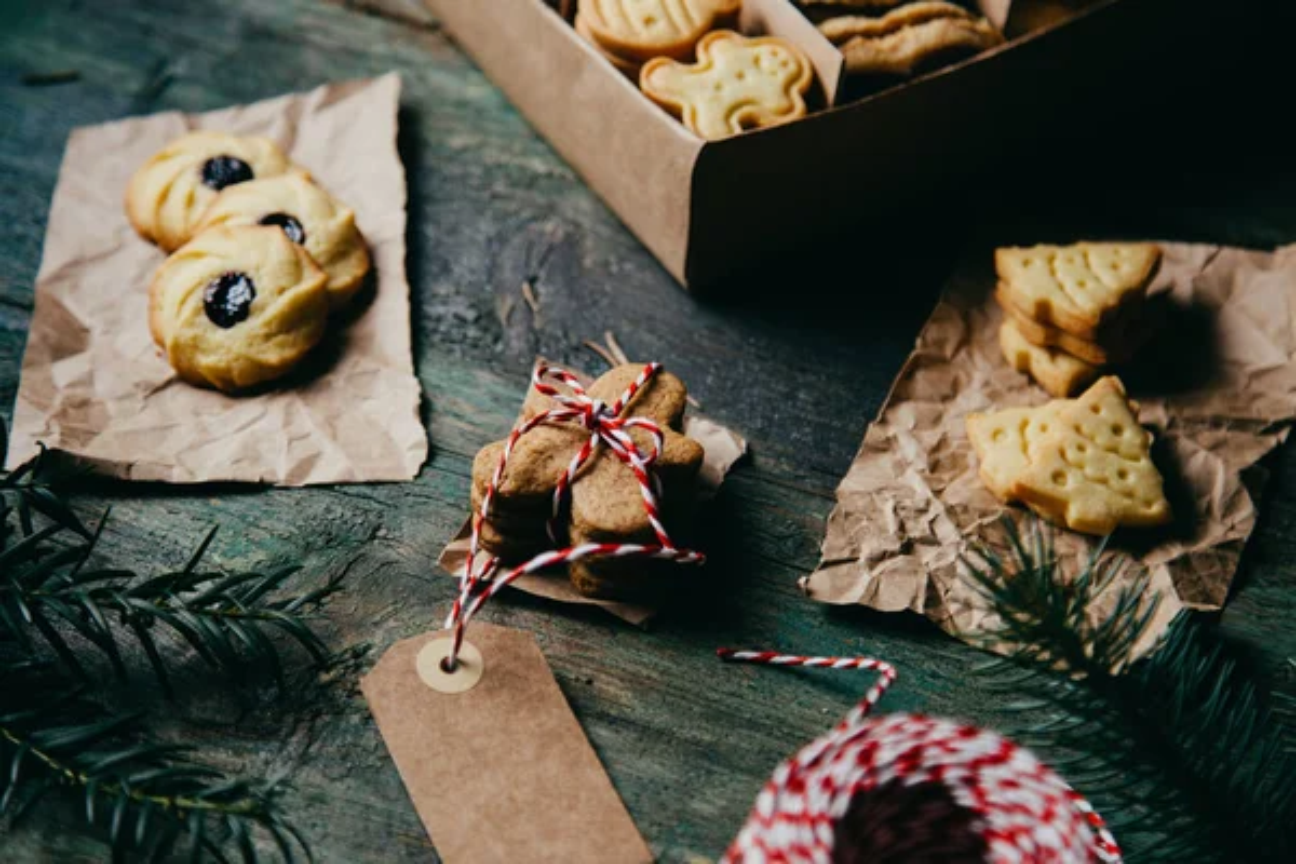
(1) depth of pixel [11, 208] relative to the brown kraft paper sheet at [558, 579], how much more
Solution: My estimate is 0.087 m.
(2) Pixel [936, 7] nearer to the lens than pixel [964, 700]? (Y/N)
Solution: N
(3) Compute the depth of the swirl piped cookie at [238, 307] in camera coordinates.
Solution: It's 0.533 m away.
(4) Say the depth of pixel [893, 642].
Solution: The depth is 0.493 m.
